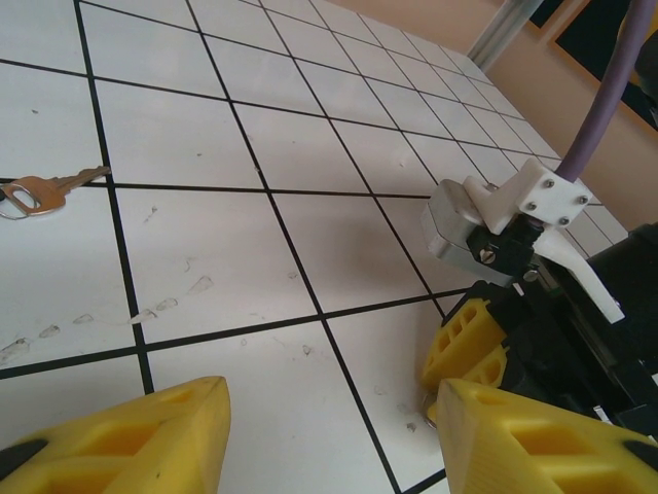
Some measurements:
Of point (392, 72) and point (429, 29), the camera is closer to point (392, 72).
Of point (572, 327) and point (271, 275), the camera is closer to point (572, 327).
Of point (626, 204) and point (264, 363), the camera is closer to point (264, 363).
The camera is separated from point (282, 280) by 243 mm.
The vector from point (392, 72) to point (626, 204) has a length of 453 mm.
